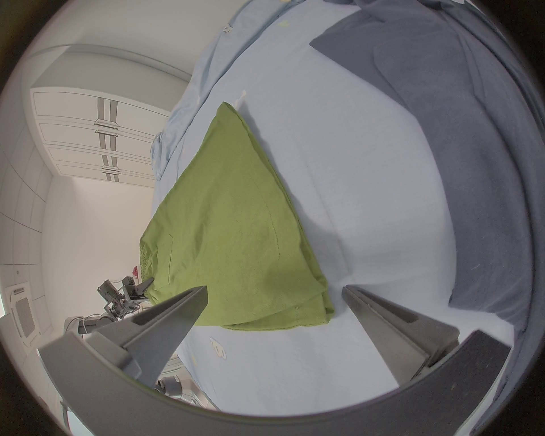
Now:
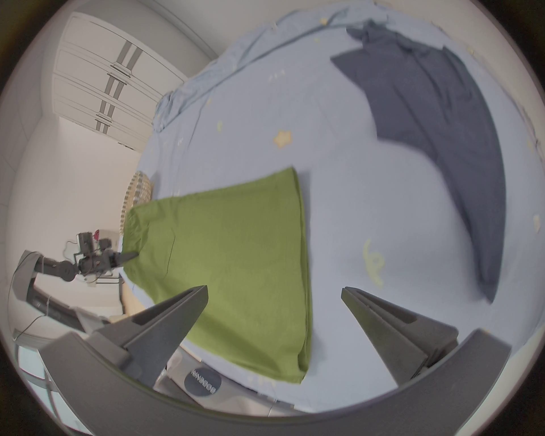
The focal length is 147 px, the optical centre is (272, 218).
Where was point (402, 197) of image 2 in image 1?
out of view
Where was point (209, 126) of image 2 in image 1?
hidden
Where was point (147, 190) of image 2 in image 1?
hidden
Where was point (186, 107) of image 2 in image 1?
[171, 153]
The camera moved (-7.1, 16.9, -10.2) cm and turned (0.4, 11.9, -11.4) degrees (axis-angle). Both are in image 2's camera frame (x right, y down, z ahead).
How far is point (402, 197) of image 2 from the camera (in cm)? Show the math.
Same point in image 1: out of view, so can't triangulate
Estimated depth ≈ 13.5 cm
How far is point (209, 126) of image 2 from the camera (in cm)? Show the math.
Same point in image 1: hidden, so can't triangulate
Estimated depth ≈ 37.6 cm
